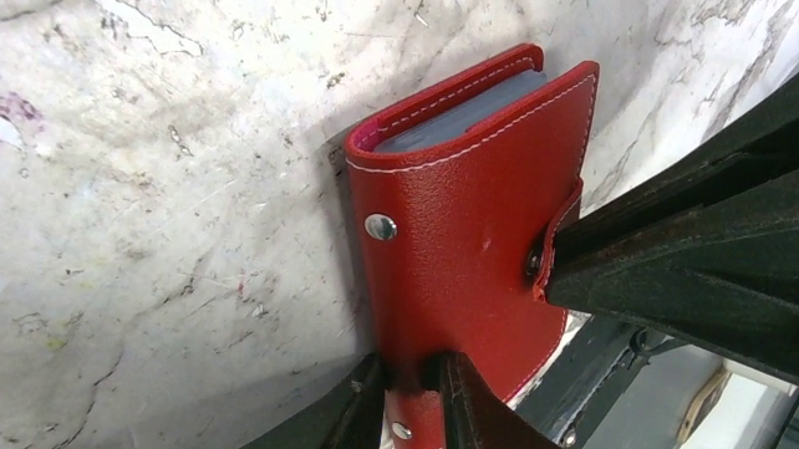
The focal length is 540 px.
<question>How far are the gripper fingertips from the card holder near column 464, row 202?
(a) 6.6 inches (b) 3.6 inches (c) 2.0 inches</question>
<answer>c</answer>
